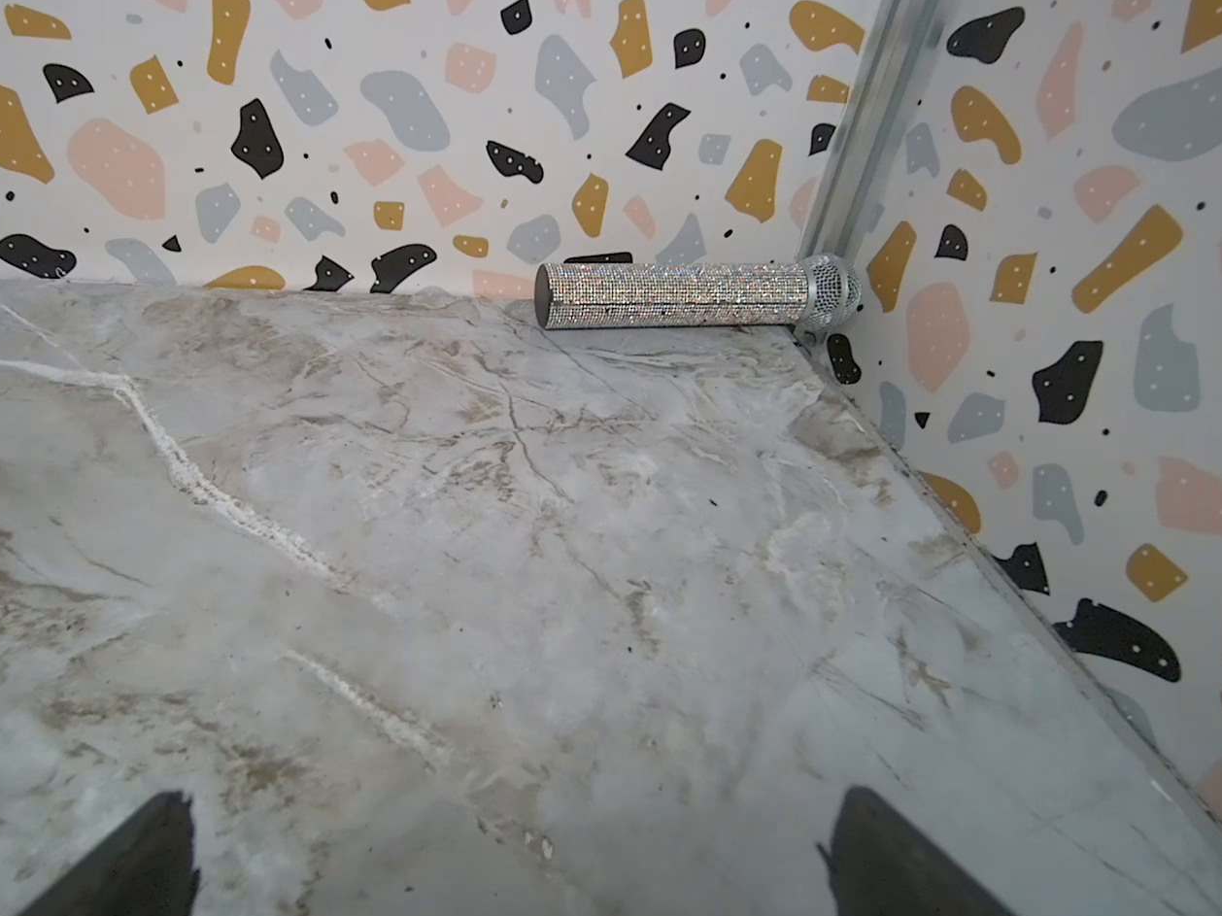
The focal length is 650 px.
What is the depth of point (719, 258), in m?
0.501
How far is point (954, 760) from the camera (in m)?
0.219
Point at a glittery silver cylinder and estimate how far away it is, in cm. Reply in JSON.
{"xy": [687, 295], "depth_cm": 42.0}
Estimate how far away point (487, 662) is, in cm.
23.2
